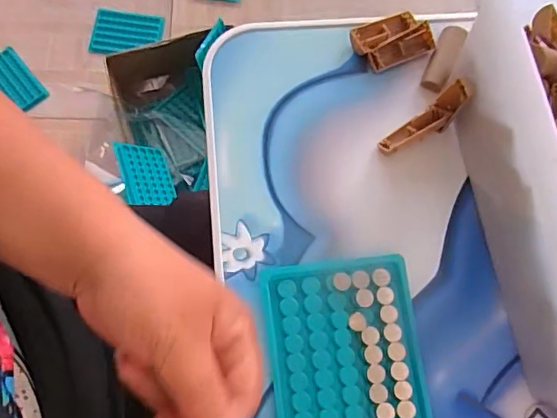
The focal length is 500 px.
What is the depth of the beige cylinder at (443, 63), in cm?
36.0
